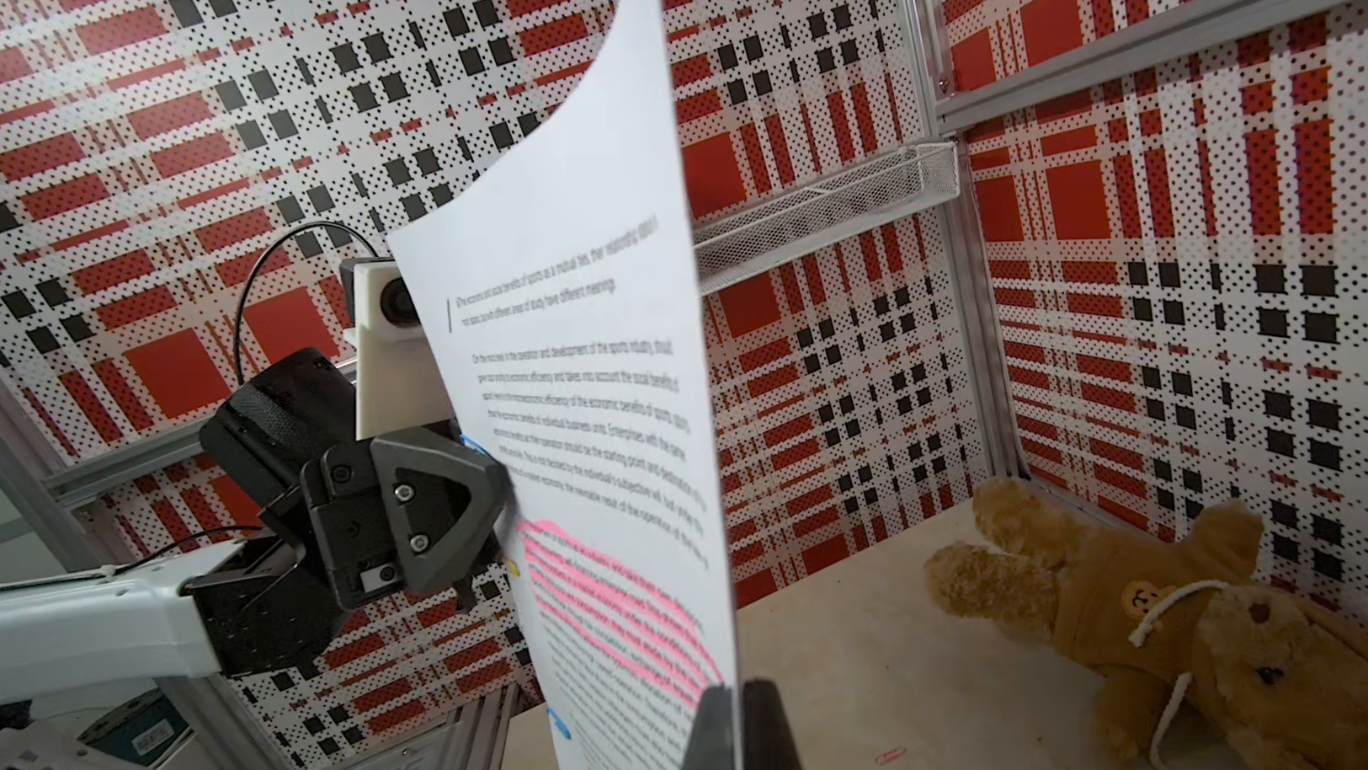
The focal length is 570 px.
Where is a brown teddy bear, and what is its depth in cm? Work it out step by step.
Location: (1157, 613)
Edges: (1099, 726), (1260, 538)
Apparent size = √((1260 − 1099)² + (726 − 538)²) = 248 px
True size ≈ 18.7 cm
Distance = focal length × true size / apparent size = 570 × 18.7 / 248 = 43.0 cm
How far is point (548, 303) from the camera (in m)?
0.122
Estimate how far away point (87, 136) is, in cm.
51.8
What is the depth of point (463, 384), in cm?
19.8
